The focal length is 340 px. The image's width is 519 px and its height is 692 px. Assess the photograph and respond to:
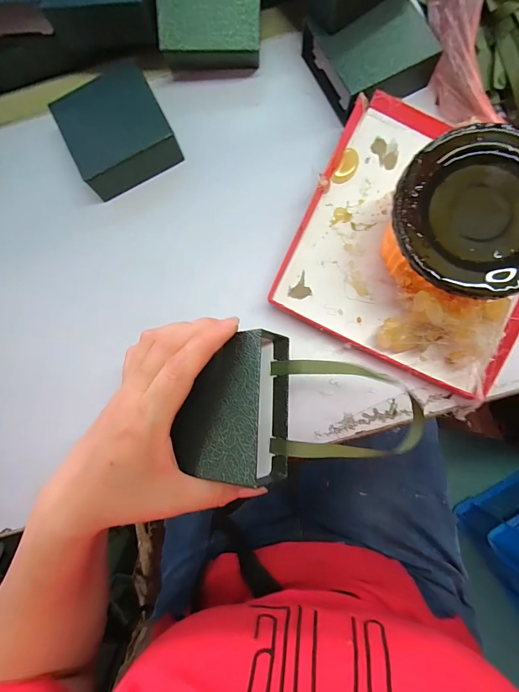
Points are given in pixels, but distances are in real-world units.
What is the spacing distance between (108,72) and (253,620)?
1.536ft

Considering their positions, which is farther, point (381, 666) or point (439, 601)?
point (439, 601)

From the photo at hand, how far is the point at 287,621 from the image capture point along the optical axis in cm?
22.7

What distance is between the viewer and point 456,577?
0.379 meters

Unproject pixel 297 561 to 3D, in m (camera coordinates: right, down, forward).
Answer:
(0.038, 0.215, 0.343)

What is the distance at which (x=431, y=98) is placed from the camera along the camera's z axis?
0.326 meters

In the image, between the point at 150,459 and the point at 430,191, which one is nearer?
the point at 150,459

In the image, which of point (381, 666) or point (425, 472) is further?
point (425, 472)

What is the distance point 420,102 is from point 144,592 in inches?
29.13

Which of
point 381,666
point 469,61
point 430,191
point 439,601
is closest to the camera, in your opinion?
point 381,666

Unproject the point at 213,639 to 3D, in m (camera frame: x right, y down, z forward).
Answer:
(-0.029, 0.183, 0.216)

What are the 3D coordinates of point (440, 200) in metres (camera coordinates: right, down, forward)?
(0.125, -0.101, 0.239)

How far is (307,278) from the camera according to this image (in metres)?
0.308

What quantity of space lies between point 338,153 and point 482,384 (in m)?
0.224

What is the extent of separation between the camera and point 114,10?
29.7cm

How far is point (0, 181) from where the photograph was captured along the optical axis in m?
0.366

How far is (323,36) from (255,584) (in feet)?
1.669

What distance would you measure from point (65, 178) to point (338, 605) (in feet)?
1.546

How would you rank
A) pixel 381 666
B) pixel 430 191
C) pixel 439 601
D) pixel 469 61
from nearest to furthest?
pixel 381 666 → pixel 430 191 → pixel 469 61 → pixel 439 601

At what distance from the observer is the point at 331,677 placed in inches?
7.54

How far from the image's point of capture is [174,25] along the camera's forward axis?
30.8cm

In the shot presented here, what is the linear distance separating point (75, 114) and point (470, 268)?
362 millimetres

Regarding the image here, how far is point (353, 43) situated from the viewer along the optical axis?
0.304 m
